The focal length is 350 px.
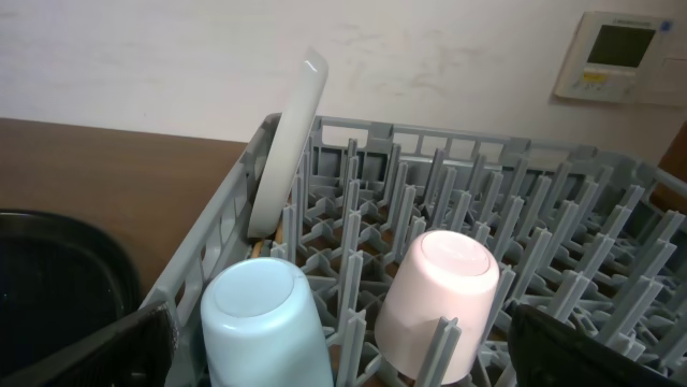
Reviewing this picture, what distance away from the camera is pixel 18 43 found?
0.569m

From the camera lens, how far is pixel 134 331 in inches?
3.03

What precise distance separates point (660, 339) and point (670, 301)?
0.057 metres

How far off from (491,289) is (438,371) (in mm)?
60

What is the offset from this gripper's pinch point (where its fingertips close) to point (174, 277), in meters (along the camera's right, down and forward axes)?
(-0.094, 0.014, 0.101)

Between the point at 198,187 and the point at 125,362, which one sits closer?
the point at 125,362

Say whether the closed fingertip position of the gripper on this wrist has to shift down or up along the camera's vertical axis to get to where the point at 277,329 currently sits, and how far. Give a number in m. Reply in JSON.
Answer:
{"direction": "down", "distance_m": 0.032}

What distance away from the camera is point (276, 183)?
0.842 ft

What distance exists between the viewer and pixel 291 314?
17.5 centimetres

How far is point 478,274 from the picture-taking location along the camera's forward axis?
0.209 meters

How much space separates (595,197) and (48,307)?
0.597 metres

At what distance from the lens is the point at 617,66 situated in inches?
21.72

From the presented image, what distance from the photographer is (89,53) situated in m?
0.571

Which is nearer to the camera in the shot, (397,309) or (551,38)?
(397,309)

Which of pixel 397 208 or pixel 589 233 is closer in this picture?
pixel 397 208

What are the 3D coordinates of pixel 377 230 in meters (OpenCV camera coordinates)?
(0.042, 0.043, 0.394)

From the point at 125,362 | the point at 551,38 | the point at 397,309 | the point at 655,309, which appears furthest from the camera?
the point at 551,38

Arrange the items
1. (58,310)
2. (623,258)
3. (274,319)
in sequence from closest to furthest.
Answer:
(274,319), (58,310), (623,258)

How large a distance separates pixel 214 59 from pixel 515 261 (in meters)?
0.532

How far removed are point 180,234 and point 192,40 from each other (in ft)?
1.119

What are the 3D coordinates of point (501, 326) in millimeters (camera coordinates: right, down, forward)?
(140, 116, 300)

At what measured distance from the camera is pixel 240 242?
1.038 ft

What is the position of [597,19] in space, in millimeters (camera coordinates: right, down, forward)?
(387, -259, 520)

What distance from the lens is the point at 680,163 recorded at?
0.597 meters

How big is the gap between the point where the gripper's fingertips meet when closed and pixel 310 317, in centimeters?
10.0

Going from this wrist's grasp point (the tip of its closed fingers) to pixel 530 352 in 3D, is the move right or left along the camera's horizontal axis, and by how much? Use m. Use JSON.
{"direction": "right", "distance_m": 0.047}

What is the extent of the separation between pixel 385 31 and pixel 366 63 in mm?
56
